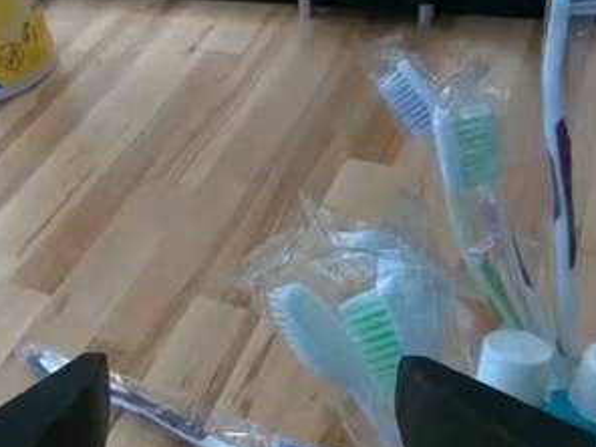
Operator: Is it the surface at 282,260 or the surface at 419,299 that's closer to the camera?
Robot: The surface at 419,299.
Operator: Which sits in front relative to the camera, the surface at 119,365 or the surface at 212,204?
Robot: The surface at 119,365.
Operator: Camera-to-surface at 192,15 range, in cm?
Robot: 65.1 centimeters.
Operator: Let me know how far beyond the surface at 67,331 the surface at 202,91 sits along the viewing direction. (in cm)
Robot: 17.7 centimeters.
